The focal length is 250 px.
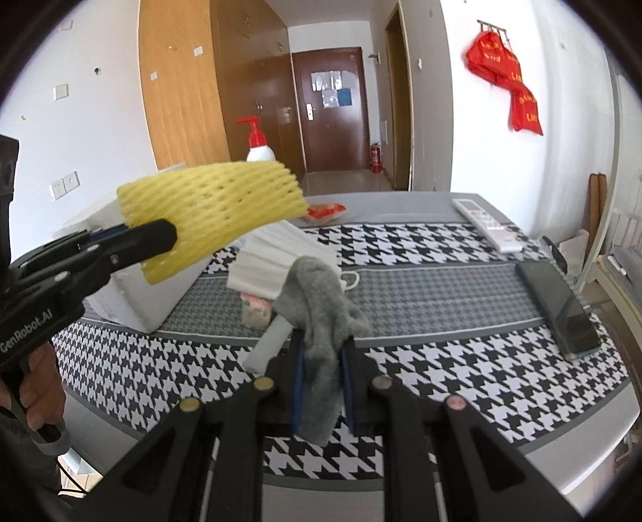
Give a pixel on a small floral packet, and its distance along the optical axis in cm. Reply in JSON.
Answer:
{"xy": [255, 309], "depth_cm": 22.7}

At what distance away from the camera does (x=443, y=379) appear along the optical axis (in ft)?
0.563

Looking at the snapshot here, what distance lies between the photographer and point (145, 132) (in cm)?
111.3

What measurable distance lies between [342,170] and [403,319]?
12.540 feet

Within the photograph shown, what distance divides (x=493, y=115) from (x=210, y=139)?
5.365ft

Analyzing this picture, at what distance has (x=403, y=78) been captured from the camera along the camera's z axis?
186.3cm

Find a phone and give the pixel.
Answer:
(560, 305)

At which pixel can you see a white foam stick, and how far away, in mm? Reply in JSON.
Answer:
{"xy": [270, 345], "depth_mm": 214}

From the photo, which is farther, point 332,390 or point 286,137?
point 286,137

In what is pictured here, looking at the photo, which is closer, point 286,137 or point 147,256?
point 147,256

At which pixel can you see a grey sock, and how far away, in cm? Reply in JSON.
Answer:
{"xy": [321, 305], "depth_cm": 10.6}

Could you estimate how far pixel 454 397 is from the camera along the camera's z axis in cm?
6.7

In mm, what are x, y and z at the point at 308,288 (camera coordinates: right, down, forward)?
(-6, 7, 110)

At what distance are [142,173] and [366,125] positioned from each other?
3157 millimetres

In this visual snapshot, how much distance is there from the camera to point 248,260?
0.766 ft

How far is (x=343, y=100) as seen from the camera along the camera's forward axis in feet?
9.780

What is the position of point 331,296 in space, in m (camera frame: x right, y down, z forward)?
(0.004, 0.010, 0.105)

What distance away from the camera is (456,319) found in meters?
0.220

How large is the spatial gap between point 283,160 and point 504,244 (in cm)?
257.8

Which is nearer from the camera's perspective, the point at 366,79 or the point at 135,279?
the point at 135,279

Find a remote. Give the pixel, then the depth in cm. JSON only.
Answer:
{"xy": [488, 225], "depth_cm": 32.9}

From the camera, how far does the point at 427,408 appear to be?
0.067 metres
